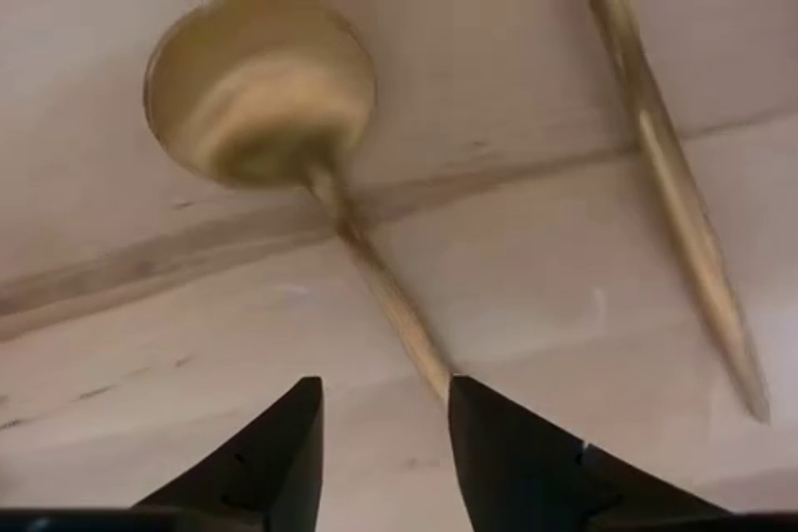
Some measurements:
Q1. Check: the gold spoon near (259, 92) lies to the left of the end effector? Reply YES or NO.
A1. YES.

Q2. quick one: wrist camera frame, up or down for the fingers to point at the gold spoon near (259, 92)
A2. Judging by the wrist camera, the tool tip reaches alignment with the gold spoon near (259, 92) by moving up.

